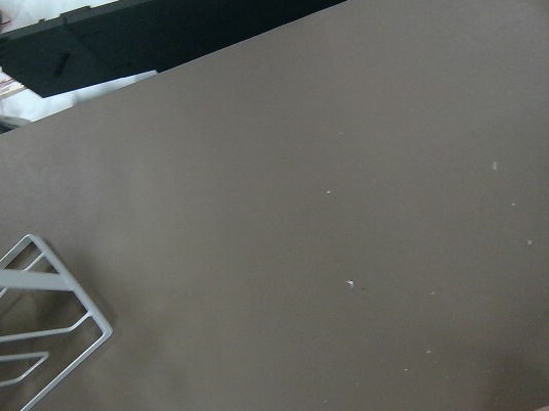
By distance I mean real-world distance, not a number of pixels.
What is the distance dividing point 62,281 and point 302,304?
0.22 m

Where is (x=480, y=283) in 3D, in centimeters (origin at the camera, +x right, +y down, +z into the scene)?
(17.5, 6.7, 40.7)

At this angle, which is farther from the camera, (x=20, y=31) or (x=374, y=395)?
(x=20, y=31)

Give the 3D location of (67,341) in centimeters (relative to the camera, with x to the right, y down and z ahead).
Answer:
(-19.9, 13.1, 45.0)

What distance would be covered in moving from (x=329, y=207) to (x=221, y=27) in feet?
0.74

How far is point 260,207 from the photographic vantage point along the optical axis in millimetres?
448

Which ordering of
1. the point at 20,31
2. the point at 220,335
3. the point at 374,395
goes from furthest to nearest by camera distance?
the point at 20,31 > the point at 220,335 > the point at 374,395

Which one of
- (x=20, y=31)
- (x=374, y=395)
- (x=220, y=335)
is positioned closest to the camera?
(x=374, y=395)

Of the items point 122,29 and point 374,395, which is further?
point 122,29

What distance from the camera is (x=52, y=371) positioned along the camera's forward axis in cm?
44.6

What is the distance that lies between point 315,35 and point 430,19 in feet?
0.35

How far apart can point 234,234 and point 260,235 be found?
26 millimetres

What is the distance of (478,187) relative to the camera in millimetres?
422

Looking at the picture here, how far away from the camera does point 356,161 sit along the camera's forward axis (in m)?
0.44

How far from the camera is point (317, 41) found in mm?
471

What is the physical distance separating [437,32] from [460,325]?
0.884 feet

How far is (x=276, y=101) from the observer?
46.5 centimetres

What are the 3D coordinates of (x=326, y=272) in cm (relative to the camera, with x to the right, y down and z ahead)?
(4.6, 6.0, 42.8)

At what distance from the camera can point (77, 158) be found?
485 mm

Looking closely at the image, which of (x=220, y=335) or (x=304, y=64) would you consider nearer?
(x=220, y=335)

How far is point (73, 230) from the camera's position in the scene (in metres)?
0.47

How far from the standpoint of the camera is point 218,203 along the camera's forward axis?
455 mm

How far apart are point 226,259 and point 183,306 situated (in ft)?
0.20
